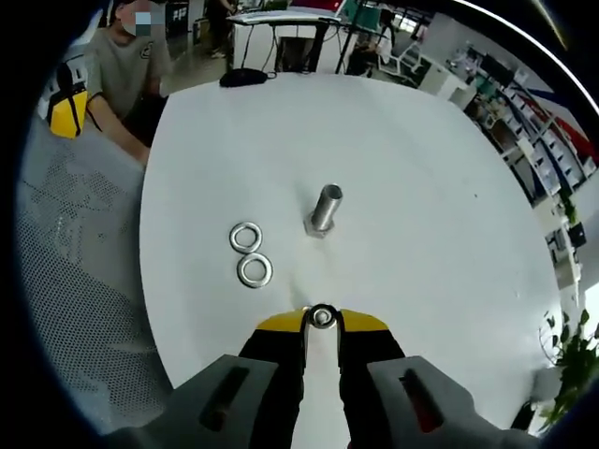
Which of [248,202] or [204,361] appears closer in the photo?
[204,361]

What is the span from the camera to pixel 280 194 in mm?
231

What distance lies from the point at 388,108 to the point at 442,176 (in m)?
0.220

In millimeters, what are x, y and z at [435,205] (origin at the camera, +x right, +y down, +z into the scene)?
(195, -29, 280)

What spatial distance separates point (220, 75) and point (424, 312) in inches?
114.16

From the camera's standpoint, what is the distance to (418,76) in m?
2.498

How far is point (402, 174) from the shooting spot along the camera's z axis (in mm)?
294

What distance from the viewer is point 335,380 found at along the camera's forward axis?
0.147 meters

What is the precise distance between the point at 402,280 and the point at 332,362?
12.2cm

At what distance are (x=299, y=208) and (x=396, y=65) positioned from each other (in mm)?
2582

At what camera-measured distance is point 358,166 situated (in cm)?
28.0

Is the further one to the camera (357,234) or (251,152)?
(251,152)

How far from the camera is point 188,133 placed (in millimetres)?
254

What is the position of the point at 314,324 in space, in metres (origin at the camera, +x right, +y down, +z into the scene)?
(-0.001, 0.067, 0.120)

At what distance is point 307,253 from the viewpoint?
8.04 inches

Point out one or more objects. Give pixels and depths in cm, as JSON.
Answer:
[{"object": "stud", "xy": [323, 315], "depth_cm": 12.0}]

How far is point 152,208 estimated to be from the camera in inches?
7.36

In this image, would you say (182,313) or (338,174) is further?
(338,174)
